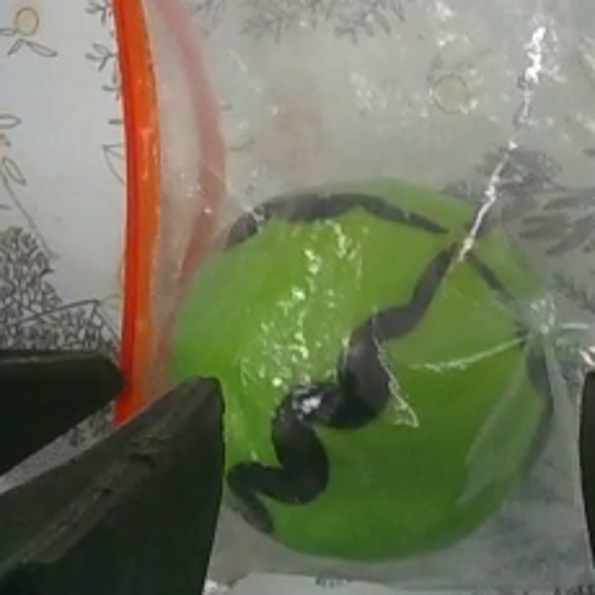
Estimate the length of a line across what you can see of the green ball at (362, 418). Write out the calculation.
True span ≈ 7.5 cm
Opposite edges: (346, 185), (373, 560)
Span in pixels = √((373 − 346)² + (560 − 185)²) = 376 px
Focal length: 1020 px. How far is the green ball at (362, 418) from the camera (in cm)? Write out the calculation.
Distance from the camera = focal length × true span ÷ span in pixels = 1020 × 7.5 ÷ 376 = 20.3 cm
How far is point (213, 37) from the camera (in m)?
0.271
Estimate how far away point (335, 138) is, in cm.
26.2
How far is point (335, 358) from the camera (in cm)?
18.6
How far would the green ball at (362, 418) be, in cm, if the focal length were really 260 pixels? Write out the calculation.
Distance from the camera = focal length × true span ÷ span in pixels = 260 × 7.5 ÷ 376 = 5.2 cm
